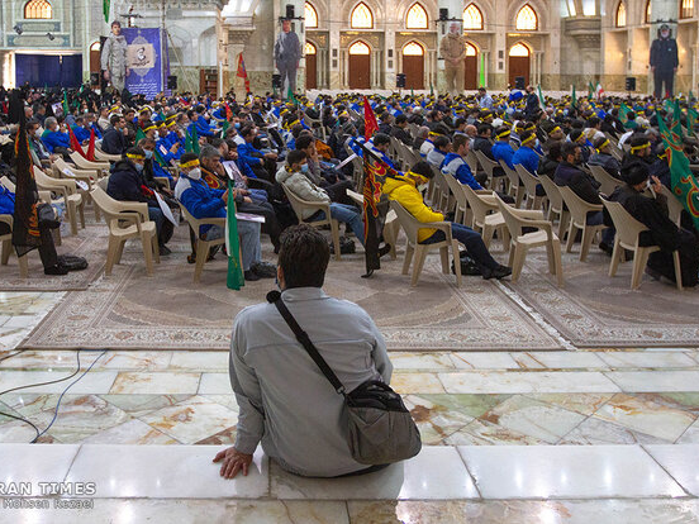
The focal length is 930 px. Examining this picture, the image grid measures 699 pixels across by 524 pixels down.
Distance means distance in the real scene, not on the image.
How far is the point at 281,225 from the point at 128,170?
1713 millimetres

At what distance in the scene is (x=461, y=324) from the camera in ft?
21.4

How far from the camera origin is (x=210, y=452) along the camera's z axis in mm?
3882

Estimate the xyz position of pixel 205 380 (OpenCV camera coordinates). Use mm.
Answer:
(-807, 665, 5211)

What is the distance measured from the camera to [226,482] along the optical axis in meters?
3.59

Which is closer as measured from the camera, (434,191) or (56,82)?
(434,191)

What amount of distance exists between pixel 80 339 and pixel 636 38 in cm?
3780

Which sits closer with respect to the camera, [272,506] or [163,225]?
[272,506]

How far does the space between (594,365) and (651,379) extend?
0.39 meters

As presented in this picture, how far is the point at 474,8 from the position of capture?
44.3 metres

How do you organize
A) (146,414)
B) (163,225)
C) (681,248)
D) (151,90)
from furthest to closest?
(151,90) > (163,225) > (681,248) > (146,414)

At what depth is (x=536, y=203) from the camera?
10431 millimetres

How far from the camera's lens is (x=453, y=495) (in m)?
3.55

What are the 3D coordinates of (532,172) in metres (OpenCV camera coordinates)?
(2.04, -0.99, 10.39)

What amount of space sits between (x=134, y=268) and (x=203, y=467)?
488 cm

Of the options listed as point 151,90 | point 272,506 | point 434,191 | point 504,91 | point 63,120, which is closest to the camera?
point 272,506

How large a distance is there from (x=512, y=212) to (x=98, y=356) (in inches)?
151

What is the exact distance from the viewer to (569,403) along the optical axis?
4.87 meters

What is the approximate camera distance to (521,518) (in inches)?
133

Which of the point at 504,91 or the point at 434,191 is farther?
the point at 504,91

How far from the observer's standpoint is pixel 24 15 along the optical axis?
41971 millimetres

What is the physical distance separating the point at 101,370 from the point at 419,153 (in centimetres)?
797

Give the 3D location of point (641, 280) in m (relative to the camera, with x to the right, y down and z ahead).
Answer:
(2.44, 0.15, 7.81)
